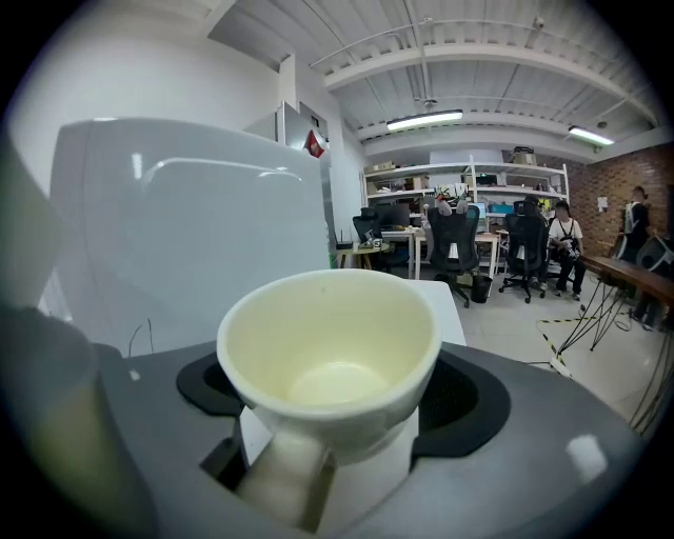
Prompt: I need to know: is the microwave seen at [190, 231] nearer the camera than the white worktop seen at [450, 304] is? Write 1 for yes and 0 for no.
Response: 1

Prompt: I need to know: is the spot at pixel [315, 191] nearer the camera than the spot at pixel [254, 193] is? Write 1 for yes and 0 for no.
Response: 0

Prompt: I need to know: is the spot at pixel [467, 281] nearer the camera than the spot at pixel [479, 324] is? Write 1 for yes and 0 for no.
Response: 0

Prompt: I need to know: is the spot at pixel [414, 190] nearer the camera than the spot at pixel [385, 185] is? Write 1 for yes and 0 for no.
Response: 1

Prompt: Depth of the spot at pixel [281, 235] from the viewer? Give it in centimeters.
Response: About 16.2 centimetres from the camera.

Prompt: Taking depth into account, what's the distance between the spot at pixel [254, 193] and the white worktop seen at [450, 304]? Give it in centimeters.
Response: Estimated: 30.4 centimetres.

